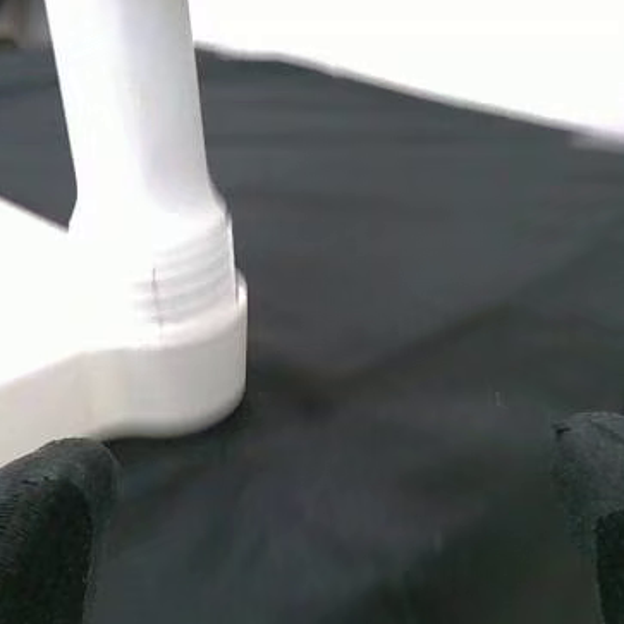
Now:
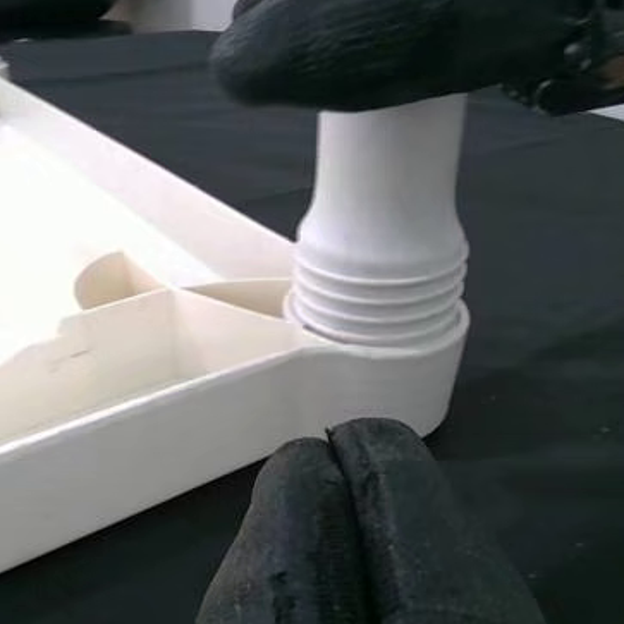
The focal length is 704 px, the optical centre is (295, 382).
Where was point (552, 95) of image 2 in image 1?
moved
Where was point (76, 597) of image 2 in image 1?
out of view
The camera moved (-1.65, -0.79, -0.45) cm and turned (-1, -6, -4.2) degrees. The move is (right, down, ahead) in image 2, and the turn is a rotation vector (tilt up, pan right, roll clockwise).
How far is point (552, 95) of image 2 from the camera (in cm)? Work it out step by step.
Match in image 1: it moved, so can't triangulate
Depth ≈ 15.6 cm
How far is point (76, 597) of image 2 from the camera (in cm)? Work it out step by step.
Match in image 1: out of view, so can't triangulate
Depth ≈ 15.6 cm
